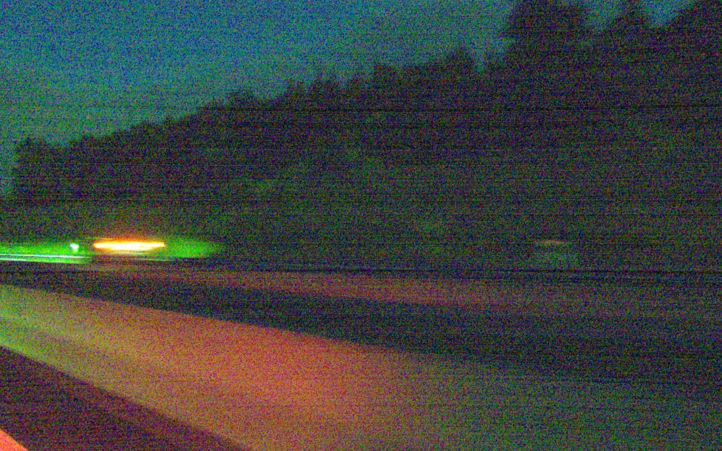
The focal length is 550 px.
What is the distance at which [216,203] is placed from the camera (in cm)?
5408

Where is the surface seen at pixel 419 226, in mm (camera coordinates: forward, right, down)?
(32581, 3519, 76)

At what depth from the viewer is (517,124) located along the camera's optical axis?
195 feet

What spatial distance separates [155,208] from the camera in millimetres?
65962

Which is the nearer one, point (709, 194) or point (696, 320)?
point (696, 320)

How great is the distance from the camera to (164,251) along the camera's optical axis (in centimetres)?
2297

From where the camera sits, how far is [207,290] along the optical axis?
25.3 ft

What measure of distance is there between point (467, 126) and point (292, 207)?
27.7m

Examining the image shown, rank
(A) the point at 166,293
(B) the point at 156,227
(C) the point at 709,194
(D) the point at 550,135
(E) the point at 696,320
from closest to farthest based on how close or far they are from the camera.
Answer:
(E) the point at 696,320 < (A) the point at 166,293 < (C) the point at 709,194 < (D) the point at 550,135 < (B) the point at 156,227

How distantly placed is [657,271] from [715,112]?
34.7 metres

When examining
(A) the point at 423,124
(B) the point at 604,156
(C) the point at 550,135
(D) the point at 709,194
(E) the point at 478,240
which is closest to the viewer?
(D) the point at 709,194

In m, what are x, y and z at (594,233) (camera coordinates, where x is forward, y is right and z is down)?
(24.45, 10.54, 0.36)

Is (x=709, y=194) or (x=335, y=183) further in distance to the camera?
(x=335, y=183)

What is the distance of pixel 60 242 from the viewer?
68673 mm

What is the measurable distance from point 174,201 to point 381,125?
25.7 m

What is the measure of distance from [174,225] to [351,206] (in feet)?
77.7

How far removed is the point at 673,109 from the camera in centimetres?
4533

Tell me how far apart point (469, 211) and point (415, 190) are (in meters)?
7.03

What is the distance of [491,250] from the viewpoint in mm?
26573

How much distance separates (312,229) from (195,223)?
19001 mm

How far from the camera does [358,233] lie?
114 ft

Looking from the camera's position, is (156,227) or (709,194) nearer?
(709,194)

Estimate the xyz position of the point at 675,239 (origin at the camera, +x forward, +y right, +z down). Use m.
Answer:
(21.84, 12.78, 0.54)
